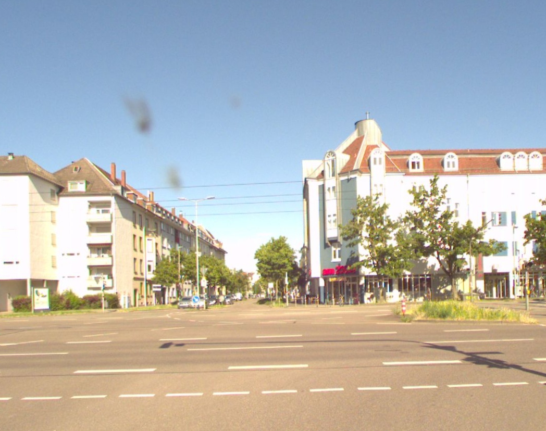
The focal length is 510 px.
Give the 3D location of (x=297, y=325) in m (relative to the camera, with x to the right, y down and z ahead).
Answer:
(1.02, 4.30, 19.53)

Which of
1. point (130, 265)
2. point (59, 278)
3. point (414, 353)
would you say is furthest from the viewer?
point (130, 265)

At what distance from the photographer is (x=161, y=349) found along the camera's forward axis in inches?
521

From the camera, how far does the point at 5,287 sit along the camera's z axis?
58.4 meters

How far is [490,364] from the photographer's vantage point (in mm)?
8879

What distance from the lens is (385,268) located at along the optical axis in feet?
141

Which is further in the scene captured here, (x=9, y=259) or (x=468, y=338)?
(x=9, y=259)

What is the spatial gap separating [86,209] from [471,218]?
45.5 meters

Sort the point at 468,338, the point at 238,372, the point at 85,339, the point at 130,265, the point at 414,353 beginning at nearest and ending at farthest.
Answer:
the point at 238,372, the point at 414,353, the point at 468,338, the point at 85,339, the point at 130,265

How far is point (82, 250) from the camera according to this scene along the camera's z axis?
63.4 meters

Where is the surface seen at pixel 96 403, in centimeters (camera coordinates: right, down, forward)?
(-239, 255, 686)

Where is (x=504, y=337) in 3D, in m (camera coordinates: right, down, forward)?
(6.34, 3.25, 13.00)

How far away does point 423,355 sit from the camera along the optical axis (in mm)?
10166

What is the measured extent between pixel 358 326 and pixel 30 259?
159 ft

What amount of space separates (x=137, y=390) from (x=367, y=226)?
3809 centimetres

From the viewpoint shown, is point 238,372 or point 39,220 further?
point 39,220

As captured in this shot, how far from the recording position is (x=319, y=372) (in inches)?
335

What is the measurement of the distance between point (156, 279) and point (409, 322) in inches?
2118

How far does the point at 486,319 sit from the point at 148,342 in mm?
11788

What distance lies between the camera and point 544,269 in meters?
53.2

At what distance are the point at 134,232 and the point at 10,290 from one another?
17.4 meters

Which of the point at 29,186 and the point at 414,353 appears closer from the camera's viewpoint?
the point at 414,353

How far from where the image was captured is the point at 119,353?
40.9 ft
